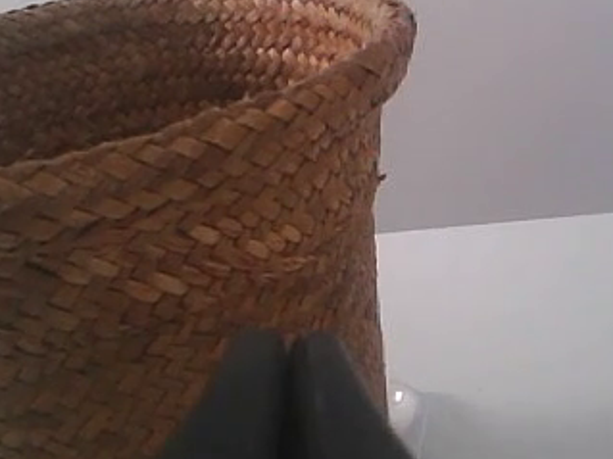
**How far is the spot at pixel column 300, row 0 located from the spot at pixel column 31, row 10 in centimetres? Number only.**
13.2

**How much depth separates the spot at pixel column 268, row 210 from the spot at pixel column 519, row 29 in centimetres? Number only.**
83.9

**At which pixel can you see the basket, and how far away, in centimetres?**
column 37, row 308, 24.6 cm

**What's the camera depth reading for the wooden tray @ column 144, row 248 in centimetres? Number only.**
no wooden tray visible

